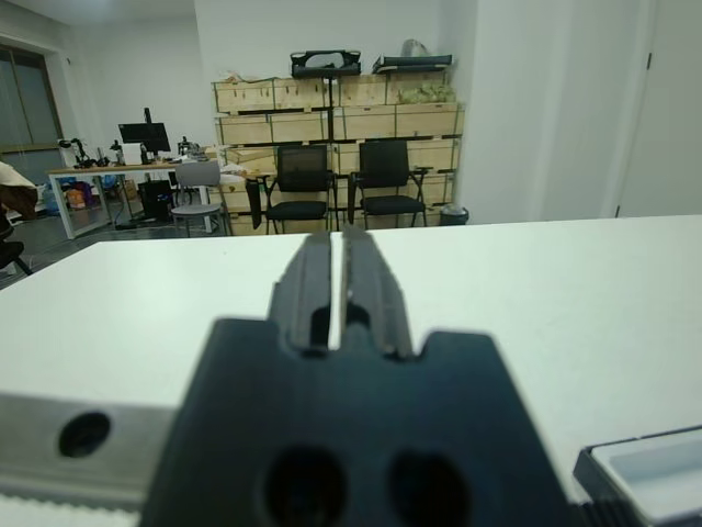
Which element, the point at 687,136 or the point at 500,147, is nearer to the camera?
the point at 687,136

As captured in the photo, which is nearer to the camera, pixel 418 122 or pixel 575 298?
pixel 575 298

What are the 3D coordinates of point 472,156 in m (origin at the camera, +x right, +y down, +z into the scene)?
(1.131, -0.879, 2.614)

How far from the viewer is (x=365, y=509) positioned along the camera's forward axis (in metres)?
0.041

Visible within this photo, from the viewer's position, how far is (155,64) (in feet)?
14.315

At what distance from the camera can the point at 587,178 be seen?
90.99 inches

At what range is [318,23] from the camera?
9.256ft

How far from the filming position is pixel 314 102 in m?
2.820

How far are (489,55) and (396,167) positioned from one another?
3.202 feet

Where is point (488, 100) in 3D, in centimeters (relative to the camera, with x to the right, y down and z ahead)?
(116.9, -123.2, 241.5)

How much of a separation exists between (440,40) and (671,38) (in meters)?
1.630

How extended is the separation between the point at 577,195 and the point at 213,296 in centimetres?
282.5

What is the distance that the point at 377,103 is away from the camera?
2.763 m

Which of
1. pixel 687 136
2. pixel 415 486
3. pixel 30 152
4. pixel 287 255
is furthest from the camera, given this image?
pixel 30 152

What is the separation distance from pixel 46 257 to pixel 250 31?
270.7 cm

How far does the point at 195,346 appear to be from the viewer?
0.335m

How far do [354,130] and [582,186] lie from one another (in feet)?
5.929

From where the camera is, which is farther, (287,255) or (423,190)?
(423,190)

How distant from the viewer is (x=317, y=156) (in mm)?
2637

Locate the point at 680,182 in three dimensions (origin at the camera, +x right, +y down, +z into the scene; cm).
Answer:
(194.4, -46.1, 174.1)

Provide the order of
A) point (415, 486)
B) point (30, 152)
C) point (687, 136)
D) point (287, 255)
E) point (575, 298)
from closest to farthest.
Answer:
1. point (415, 486)
2. point (575, 298)
3. point (287, 255)
4. point (687, 136)
5. point (30, 152)

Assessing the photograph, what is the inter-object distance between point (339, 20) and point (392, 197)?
1.660m

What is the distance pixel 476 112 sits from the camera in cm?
247.6
